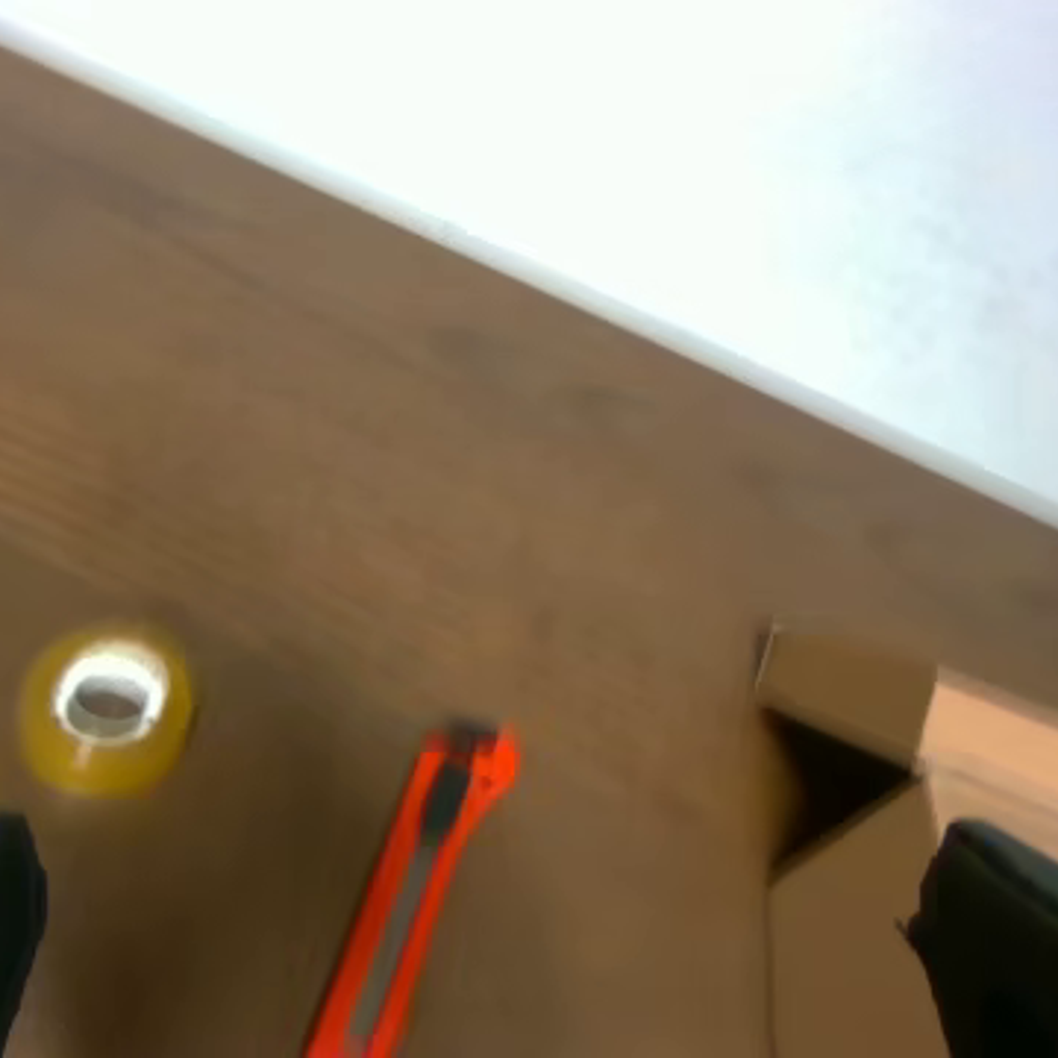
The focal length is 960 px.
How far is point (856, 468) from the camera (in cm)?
61.6
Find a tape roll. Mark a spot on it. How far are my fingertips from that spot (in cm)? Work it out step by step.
Where the fingertips would meet: at (465, 868), depth ≈ 9.5 cm
Tape roll: at (104, 686), depth ≈ 33.6 cm
Forward = object depth - fingertip depth = 33.6 - 9.5 = 24.1 cm
Right of the fingertips ≈ -13.0 cm
Down from the fingertips ≈ 2.1 cm
Straight-line distance = sqrt(forward^2 + right^2 + down^2) = sqrt(24.1^2 + (-13.0)^2 + 2.1^2) = 27.5 cm
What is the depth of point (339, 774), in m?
0.352
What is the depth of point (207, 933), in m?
0.300
